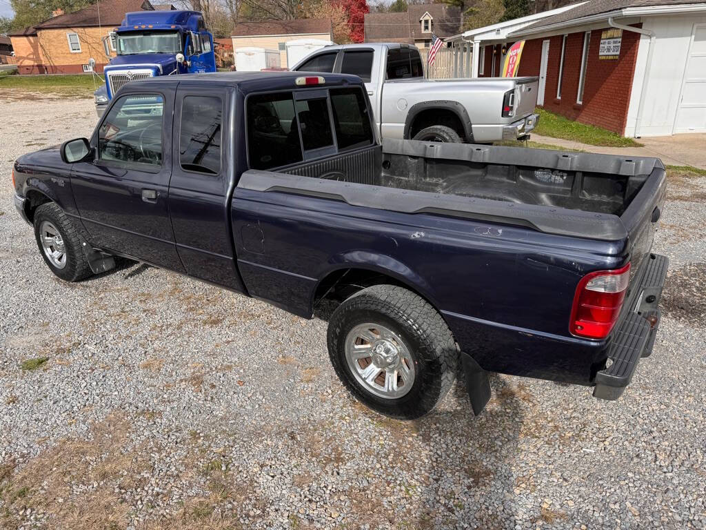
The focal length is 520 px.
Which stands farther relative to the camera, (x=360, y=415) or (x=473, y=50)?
(x=473, y=50)

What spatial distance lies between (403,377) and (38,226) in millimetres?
4100

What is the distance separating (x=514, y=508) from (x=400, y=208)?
5.28 feet

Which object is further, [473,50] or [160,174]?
[473,50]

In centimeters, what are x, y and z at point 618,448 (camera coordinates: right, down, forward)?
(148, 103, 290)

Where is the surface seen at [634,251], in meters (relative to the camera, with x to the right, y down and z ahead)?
(1.44, -0.07, 2.65)

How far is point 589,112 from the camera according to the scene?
14.2 m

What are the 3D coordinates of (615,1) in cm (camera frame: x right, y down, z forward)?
(686, -690, 1357)

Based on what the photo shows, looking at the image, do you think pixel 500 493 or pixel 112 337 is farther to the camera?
pixel 112 337

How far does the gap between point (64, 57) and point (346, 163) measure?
5163cm

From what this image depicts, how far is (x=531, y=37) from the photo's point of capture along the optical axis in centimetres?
1881

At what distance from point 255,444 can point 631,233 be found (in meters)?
2.31

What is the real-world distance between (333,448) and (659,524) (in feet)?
5.42

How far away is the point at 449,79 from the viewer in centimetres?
873

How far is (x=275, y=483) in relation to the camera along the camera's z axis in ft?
9.02

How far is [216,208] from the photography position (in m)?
3.47

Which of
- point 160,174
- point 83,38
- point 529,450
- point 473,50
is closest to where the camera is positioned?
point 529,450

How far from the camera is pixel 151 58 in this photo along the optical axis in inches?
610

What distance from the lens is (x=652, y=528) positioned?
240 cm

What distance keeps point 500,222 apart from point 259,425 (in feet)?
6.14

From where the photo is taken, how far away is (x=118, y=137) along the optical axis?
416 centimetres

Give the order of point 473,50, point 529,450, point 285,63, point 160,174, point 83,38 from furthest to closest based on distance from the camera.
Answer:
point 83,38, point 285,63, point 473,50, point 160,174, point 529,450

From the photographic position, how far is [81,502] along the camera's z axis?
8.71 ft
